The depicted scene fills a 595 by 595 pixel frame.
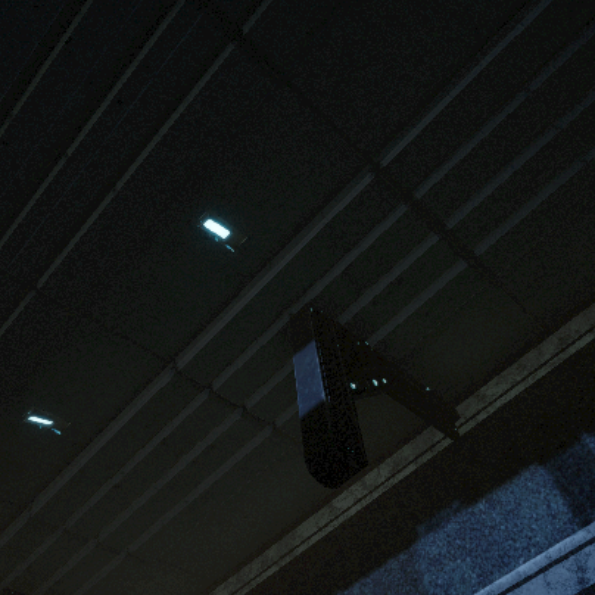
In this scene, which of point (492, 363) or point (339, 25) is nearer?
point (339, 25)

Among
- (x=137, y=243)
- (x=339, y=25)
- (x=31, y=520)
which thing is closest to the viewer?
(x=339, y=25)

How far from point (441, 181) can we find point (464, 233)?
1.24 metres

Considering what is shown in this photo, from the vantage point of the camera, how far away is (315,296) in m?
9.55

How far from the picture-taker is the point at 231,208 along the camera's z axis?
28.1 feet

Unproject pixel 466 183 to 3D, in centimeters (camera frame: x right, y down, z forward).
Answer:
(311, -214, 842)

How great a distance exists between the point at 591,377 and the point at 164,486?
1002 centimetres

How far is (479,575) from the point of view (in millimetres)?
9421

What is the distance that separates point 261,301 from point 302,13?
17.2ft

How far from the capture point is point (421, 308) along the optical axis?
391 inches

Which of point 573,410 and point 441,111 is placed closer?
point 441,111

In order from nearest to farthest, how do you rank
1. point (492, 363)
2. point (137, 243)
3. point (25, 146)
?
point (25, 146) → point (137, 243) → point (492, 363)

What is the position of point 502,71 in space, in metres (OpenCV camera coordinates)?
(3.41, -3.77, 7.35)

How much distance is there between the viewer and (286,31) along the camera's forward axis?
6780 millimetres

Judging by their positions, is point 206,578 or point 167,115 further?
point 206,578

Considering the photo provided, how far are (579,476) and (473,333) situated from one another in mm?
3239

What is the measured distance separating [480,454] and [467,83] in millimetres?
7689

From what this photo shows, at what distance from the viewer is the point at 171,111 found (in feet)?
24.7

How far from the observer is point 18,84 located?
22.9 feet

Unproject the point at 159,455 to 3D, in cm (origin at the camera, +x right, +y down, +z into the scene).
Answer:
(-324, 363, 1172)

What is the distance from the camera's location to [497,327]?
10681mm

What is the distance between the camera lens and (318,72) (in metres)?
7.34

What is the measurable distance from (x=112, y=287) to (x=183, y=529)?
7.47 m
